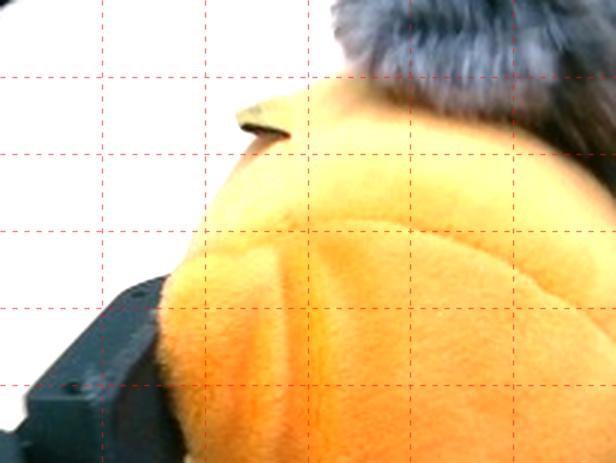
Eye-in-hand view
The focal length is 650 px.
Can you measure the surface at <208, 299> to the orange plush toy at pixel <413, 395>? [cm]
2.5 centimetres
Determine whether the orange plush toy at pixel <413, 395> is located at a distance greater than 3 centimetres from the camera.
Yes
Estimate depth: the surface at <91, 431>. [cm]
6.4 centimetres
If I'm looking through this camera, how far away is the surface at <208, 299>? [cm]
7.4 centimetres
